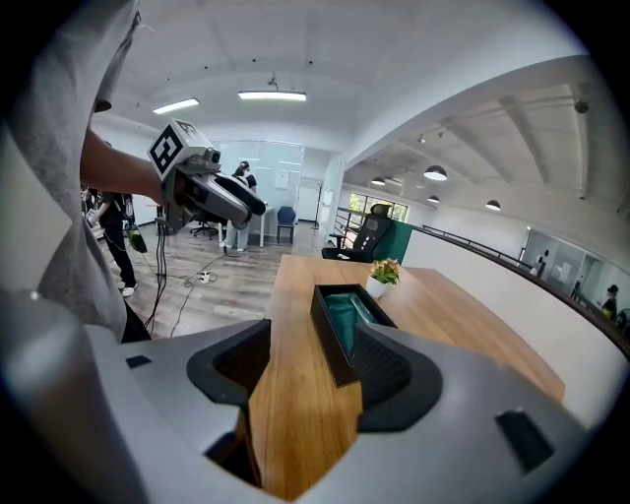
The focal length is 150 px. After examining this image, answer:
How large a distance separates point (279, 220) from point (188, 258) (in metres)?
2.12

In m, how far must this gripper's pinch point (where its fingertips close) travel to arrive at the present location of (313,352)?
0.24

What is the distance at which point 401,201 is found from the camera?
19.180 feet

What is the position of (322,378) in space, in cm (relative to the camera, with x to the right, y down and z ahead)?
(1.2, 24.2, 22.4)

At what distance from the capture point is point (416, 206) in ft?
19.59

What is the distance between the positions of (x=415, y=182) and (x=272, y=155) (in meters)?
5.96

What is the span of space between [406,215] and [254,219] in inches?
248.73

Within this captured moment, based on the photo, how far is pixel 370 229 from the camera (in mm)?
1807

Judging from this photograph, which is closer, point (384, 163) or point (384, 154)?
point (384, 154)

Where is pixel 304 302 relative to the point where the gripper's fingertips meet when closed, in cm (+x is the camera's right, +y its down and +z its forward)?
(-2.7, 10.8, 32.2)

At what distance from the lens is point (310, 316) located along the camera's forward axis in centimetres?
38.0

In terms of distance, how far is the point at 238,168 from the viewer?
204.6cm

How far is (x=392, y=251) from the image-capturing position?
4.869 feet

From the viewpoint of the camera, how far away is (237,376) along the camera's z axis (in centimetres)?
7.0

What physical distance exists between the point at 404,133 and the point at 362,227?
1422 mm

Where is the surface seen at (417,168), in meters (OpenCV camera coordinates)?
(4.303, -3.398, 5.059)

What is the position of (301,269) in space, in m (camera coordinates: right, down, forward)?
(-0.060, 0.085, 0.624)

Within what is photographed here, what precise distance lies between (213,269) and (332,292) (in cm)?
210.8

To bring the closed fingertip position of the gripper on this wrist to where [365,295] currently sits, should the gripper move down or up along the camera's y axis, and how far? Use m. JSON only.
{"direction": "down", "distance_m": 0.063}

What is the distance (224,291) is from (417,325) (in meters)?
1.74

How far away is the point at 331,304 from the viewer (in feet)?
1.09

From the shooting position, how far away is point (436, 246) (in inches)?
35.11

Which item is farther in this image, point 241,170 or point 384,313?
point 241,170

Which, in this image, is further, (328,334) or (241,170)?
(241,170)

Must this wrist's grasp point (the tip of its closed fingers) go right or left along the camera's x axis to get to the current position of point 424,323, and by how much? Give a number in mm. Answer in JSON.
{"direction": "right", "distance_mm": 361}

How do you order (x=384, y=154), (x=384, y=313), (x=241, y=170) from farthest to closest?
(x=384, y=154), (x=241, y=170), (x=384, y=313)

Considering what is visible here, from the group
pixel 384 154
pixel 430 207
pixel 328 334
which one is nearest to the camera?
pixel 328 334
